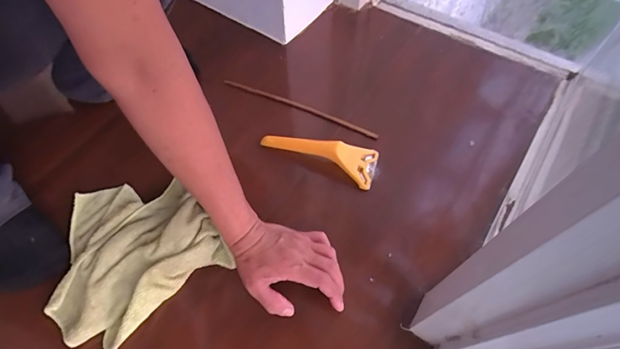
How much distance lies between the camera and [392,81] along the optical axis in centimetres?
72.7

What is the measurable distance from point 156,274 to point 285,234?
148 mm

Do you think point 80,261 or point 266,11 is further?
point 266,11

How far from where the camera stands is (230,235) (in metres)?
0.387

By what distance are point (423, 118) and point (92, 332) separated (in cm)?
65.5

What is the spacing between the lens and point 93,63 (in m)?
0.290

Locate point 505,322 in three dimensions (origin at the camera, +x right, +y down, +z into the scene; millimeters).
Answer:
(125, 95, 226)

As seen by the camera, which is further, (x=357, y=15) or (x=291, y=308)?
(x=357, y=15)

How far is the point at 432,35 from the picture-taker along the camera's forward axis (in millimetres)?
644

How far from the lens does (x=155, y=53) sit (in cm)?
29.7

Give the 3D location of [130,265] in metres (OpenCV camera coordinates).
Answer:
(-0.203, 0.103, 0.393)

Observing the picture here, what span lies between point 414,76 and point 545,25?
215 millimetres

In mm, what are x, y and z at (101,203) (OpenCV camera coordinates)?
(-270, 38, 454)

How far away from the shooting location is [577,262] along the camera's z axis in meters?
0.163

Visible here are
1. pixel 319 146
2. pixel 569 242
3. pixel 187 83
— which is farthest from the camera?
pixel 319 146

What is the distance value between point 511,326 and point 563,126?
0.364 m

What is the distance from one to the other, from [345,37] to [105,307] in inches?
24.72

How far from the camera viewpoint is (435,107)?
714 millimetres

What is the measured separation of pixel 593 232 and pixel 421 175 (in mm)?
676

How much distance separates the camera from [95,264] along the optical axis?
1.299ft

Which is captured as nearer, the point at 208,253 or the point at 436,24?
the point at 208,253

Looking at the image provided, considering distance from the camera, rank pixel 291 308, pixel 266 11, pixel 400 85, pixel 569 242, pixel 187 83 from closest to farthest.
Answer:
pixel 569 242
pixel 187 83
pixel 291 308
pixel 266 11
pixel 400 85

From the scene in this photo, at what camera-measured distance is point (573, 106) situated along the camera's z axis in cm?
51.3
